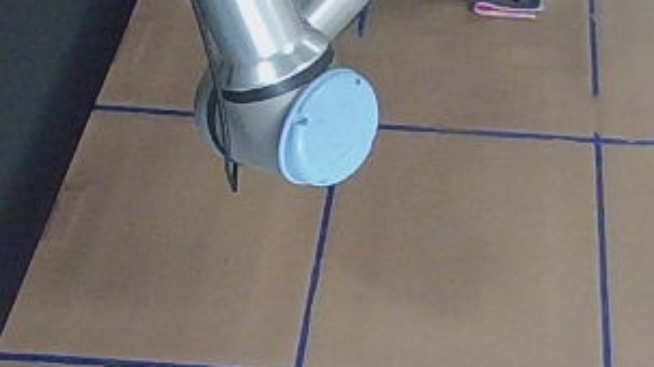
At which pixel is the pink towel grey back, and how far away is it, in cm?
(488, 7), 139.1 cm
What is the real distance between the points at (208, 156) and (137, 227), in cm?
14.9
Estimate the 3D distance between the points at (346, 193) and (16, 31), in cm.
55.1
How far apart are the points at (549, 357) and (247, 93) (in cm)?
54.0
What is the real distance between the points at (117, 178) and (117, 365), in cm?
29.5
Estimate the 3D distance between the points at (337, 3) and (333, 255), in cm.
36.7
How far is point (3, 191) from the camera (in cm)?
120.5
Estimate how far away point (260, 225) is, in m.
1.15
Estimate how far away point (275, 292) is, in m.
1.09
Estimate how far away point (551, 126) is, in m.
1.25
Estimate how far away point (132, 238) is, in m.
1.14
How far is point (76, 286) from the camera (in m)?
1.09
